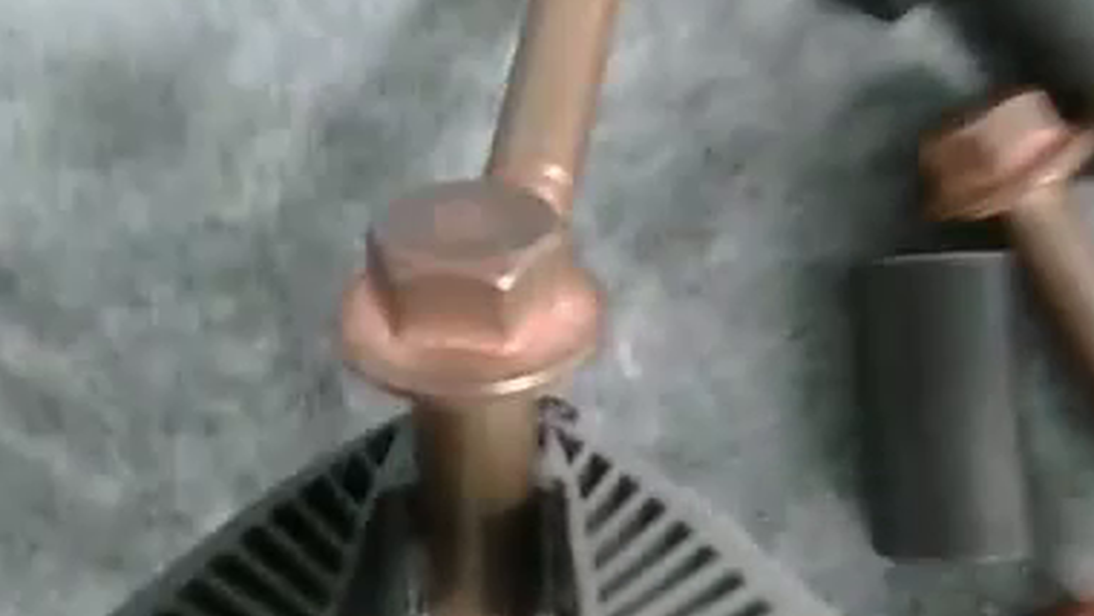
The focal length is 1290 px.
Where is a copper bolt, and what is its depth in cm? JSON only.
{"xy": [470, 309], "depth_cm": 9.8}
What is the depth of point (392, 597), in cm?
11.7
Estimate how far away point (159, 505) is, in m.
0.148
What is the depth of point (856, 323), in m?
0.154
